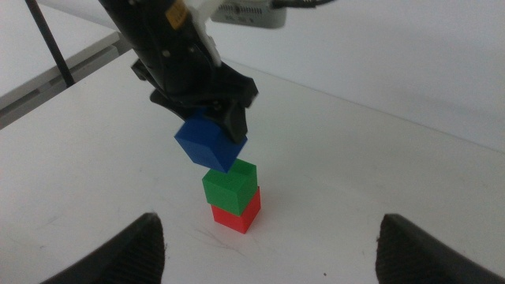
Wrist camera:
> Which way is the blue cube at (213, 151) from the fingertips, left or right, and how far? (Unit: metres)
0.048 metres left.
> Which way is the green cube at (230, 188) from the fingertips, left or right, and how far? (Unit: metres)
0.035 metres left.
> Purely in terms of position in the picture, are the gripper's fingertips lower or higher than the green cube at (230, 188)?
Lower.
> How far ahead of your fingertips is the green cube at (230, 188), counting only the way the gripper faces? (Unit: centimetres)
28.9 centimetres.
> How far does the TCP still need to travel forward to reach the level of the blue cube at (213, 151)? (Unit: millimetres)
239 millimetres.
